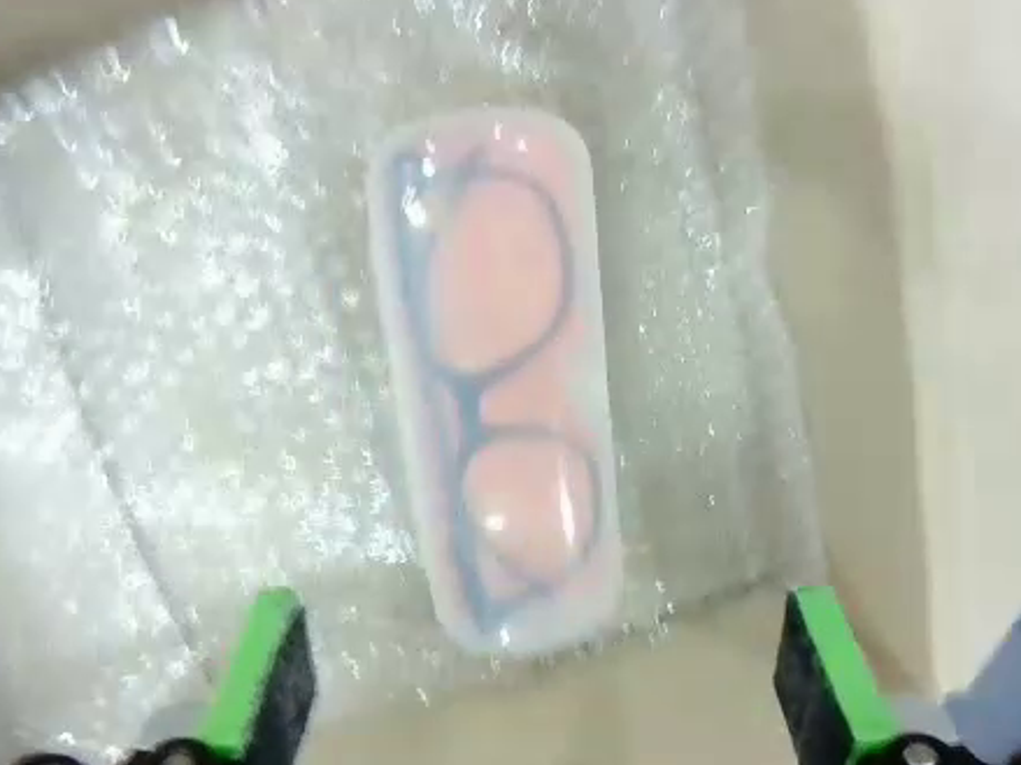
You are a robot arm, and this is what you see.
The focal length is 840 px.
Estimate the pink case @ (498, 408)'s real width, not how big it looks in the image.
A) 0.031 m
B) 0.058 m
B) 0.058 m
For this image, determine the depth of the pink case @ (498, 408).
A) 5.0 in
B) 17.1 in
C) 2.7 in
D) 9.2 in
D) 9.2 in
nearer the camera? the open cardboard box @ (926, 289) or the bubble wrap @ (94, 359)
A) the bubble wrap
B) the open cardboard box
B) the open cardboard box
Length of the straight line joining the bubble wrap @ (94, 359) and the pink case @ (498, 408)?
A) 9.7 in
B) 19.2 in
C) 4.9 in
C) 4.9 in
